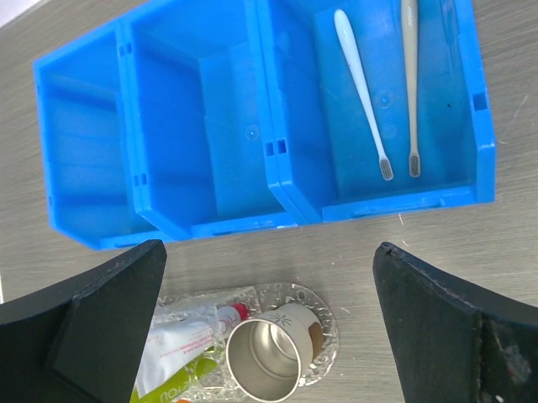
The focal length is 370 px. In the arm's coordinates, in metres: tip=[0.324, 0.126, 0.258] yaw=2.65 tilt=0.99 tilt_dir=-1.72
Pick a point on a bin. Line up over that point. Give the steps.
Bin: pixel (207, 126)
Where the gripper would land: (378, 231)
Error right in the picture ≈ -0.206 m
Error up in the picture ≈ 0.129 m
Picture right, in the arm's axes = (cos(yaw), sin(yaw)) = (cos(2.65), sin(2.65)) = (-0.882, 0.472)
Picture up, in the arm's axes = (-sin(yaw), cos(yaw)) = (-0.472, -0.882)
Move = error right × picture right + error up × picture up = -0.206 × (-0.882, 0.472) + 0.129 × (-0.472, -0.882) = (0.121, -0.211) m
Goal = tip + move = (0.324, 0.126) + (0.121, -0.211) = (0.445, -0.085) m
Length of the move = √(0.121² + (-0.211)²) = 0.243 m
Lined up to begin with (within 0.02 m)? 0.243 ≥ 0.02, so no
